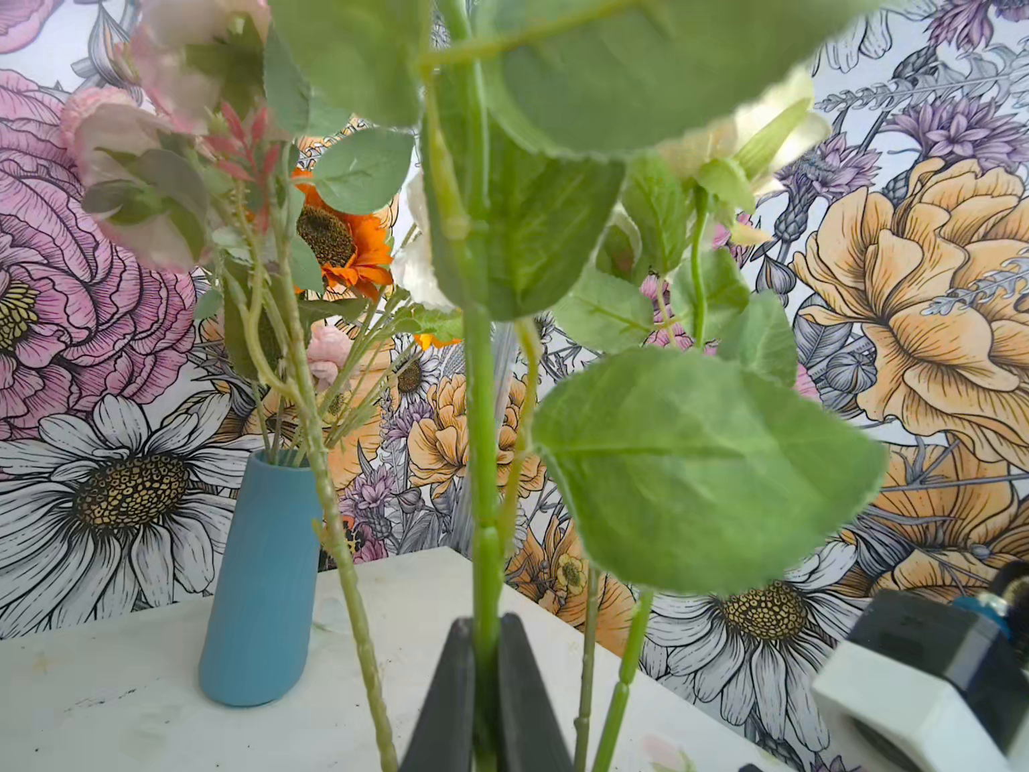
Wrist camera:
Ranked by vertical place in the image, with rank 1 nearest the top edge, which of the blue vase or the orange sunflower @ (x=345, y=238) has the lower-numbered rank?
the orange sunflower
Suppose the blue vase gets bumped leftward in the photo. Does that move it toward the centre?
no
